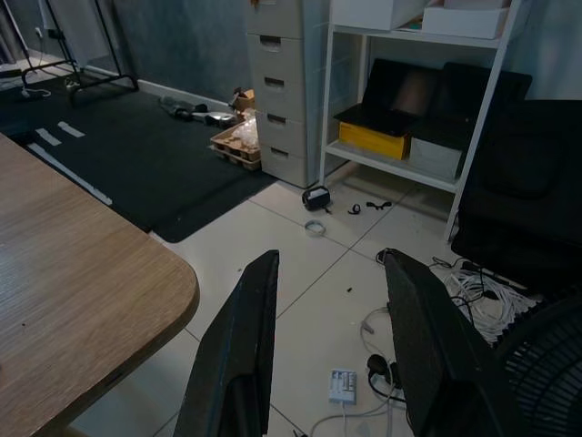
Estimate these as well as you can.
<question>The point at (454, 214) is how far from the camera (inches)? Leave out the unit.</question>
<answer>46.8</answer>
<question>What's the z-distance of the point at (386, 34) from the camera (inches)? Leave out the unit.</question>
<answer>42.8</answer>
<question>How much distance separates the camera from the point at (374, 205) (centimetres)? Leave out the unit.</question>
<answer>143.9</answer>
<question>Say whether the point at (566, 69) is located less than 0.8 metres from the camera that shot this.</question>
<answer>no</answer>
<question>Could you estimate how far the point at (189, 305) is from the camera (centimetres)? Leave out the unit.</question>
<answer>20.3</answer>
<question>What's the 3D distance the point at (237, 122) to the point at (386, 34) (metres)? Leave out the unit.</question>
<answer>1.035</answer>
